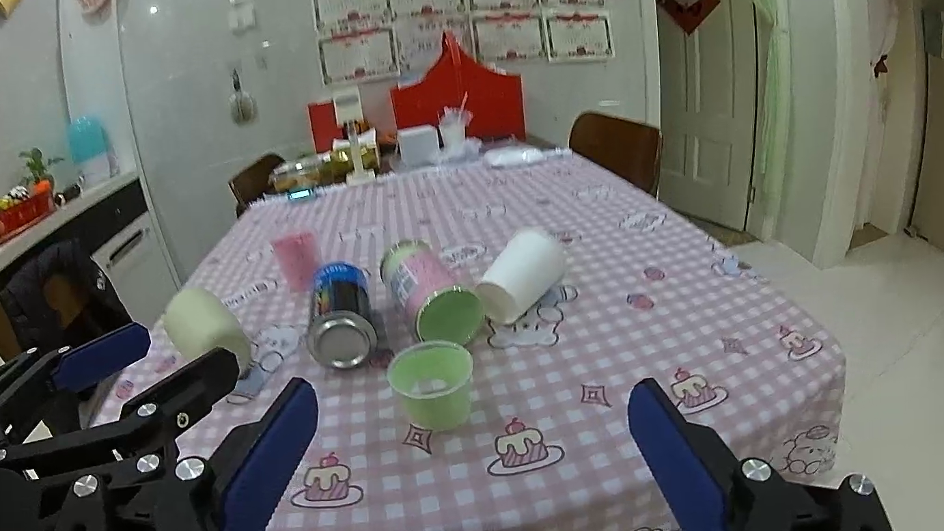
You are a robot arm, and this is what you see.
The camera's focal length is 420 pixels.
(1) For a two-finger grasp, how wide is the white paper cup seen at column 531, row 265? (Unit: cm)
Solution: Approximately 5.9cm.
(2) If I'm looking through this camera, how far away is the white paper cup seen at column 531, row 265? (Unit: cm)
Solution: Approximately 41.9cm.
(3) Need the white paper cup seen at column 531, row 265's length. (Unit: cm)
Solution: Approximately 10.6cm.
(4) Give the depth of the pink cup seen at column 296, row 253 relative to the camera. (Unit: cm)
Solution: Approximately 50.7cm.
